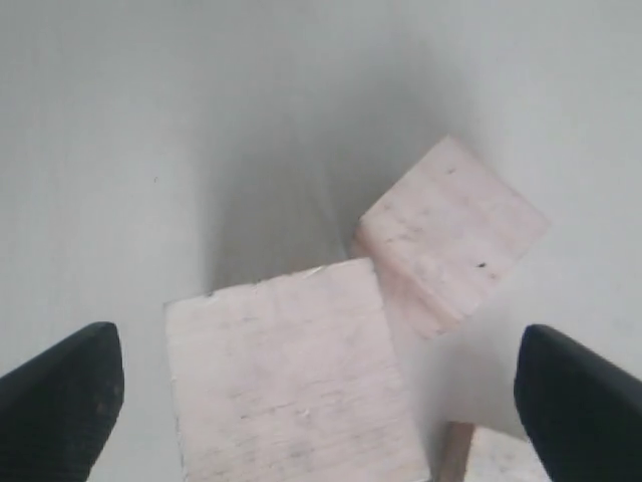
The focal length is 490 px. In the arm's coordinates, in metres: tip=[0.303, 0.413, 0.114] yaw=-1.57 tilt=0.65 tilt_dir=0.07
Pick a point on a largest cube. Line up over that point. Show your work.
Largest cube: pixel (290, 372)
Going straight down, the gripper lands at: (322, 359)
Gap right in the image ≈ -0.012 m
Gap up in the image ≈ -0.004 m
Image right, in the arm's axes = (cos(yaw), sin(yaw)) = (cos(-1.57), sin(-1.57)) = (0.001, -1.000)
Image up, in the arm's axes = (-sin(yaw), cos(yaw)) = (1.000, 0.001)
Move = gap right × image right + gap up × image up = -0.012 × (0.001, -1.000) + (-0.004) × (1.000, 0.001) = (-0.004, 0.012) m
Target = tip + move = (0.303, 0.413) + (-0.004, 0.012) = (0.299, 0.425) m
Length of the move = √((-0.004)² + 0.012²) = 0.013 m
Already lined up (within 0.02 m)? 0.013 < 0.02, so yes
